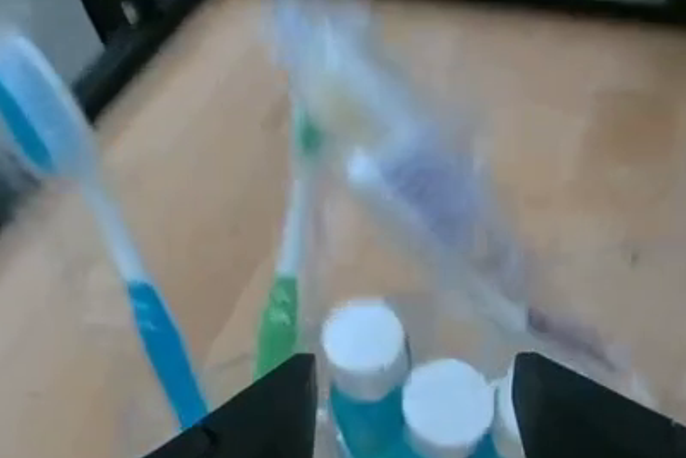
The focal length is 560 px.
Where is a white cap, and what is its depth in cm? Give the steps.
Position in the image: (446, 390)
Edges: (403, 410), (493, 410)
Apparent size = 493 - 403 = 90 px
Actual size ~ 2.3 cm
Distance from the camera = focal length * actual size / apparent size = 560 * 2.3 / 90 = 14.3 cm
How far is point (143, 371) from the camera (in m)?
0.257
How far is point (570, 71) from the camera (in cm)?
34.0
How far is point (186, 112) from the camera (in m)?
0.360
